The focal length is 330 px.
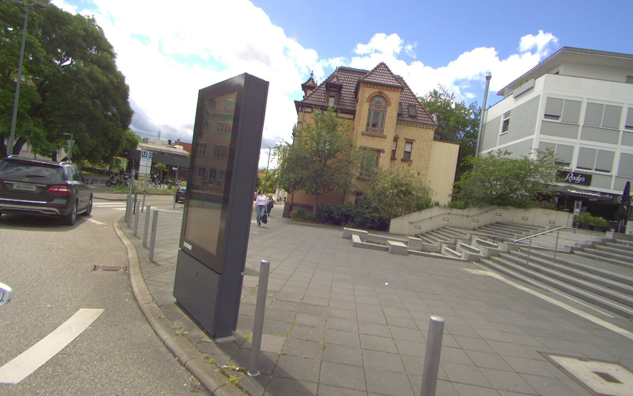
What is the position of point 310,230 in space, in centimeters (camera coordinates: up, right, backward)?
(-119, -37, -1683)

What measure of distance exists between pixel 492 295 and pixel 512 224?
14.1 m

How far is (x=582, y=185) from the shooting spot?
81.6ft

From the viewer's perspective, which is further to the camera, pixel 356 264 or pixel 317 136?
pixel 317 136

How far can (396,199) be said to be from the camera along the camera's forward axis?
2111cm

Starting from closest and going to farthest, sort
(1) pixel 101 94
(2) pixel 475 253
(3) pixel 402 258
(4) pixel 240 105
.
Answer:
1. (4) pixel 240 105
2. (3) pixel 402 258
3. (2) pixel 475 253
4. (1) pixel 101 94

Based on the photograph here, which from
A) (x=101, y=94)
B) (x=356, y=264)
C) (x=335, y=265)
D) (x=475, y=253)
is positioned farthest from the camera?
(x=101, y=94)

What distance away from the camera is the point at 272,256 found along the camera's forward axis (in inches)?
322

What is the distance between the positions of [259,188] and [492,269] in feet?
32.0

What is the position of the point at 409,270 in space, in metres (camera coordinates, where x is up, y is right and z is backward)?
(-1.61, 2.41, -8.54)

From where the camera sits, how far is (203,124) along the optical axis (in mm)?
4049

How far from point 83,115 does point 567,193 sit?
39.6 m

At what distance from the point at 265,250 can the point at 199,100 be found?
233 inches

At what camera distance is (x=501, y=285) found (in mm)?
8089

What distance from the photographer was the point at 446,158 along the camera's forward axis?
27.7 meters

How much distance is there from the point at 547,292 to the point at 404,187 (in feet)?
45.8

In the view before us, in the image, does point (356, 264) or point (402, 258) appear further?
point (402, 258)

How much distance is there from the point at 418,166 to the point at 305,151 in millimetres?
10290

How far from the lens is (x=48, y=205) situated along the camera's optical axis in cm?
830

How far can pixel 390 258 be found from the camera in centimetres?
1021

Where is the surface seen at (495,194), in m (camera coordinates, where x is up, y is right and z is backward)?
(0.79, 12.04, -22.09)

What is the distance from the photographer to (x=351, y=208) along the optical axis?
2170 centimetres

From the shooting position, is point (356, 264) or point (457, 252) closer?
point (356, 264)
